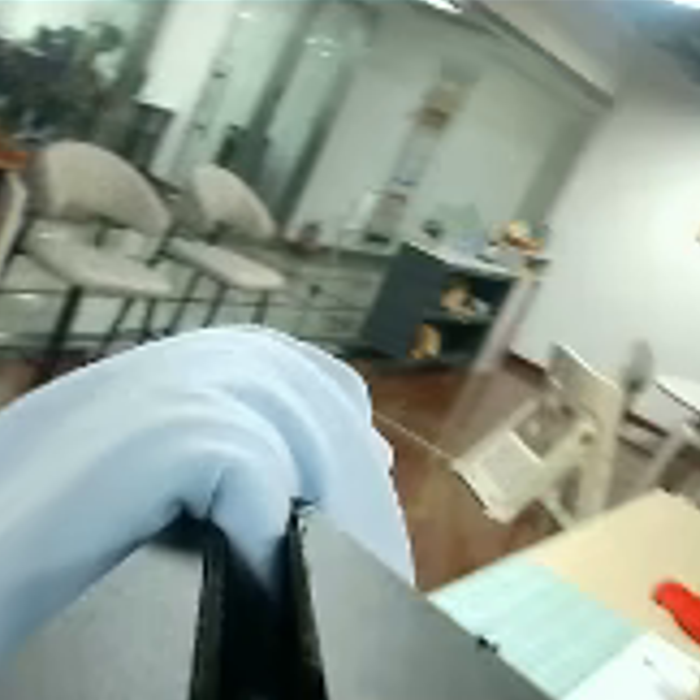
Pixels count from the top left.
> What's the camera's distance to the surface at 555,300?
Looks like 5504 mm.
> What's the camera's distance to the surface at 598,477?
Looks like 3290 mm.
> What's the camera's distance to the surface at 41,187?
Looks like 2593 mm.
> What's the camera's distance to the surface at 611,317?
Looks like 5387 mm.
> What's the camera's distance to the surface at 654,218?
Looks like 5310 mm.
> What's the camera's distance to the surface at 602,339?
Looks like 5399 mm.
